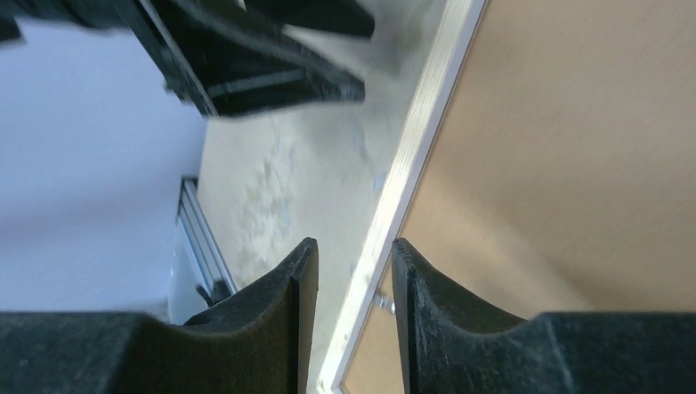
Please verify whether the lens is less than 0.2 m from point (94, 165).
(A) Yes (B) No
B
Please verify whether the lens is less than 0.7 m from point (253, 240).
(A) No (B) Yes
B
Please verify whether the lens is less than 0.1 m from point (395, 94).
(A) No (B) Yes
A
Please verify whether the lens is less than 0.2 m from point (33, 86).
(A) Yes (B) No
B
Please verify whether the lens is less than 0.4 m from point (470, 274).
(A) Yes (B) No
A
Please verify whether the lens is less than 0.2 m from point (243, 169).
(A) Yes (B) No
B
